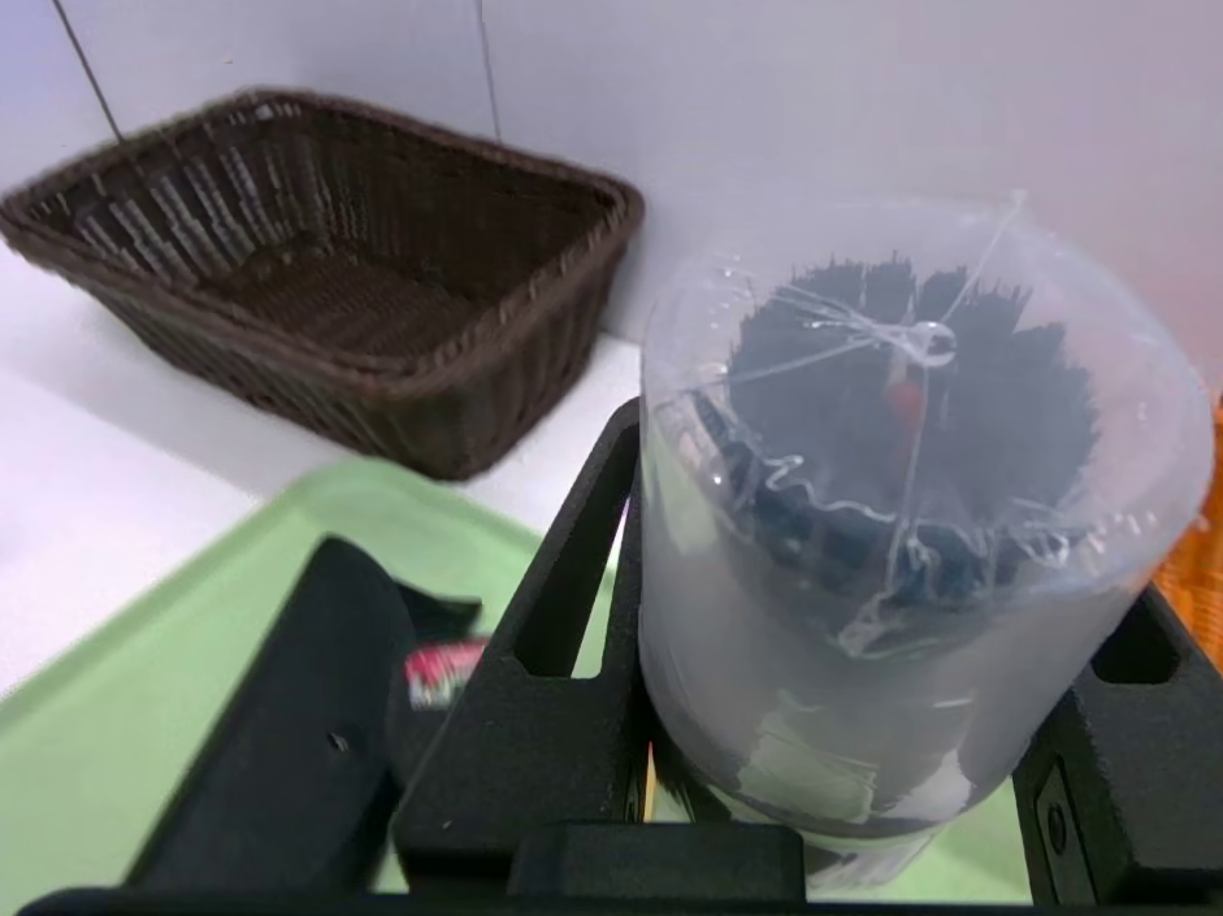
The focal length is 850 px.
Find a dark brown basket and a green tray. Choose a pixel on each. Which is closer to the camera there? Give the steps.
Dark brown basket: pixel (342, 255), depth ≈ 56.7 cm
Green tray: pixel (35, 797), depth ≈ 30.4 cm
Compare the depths: 30.4 < 56.7
Answer: green tray
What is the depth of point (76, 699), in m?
0.332
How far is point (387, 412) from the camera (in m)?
0.368
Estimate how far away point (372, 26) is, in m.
0.478
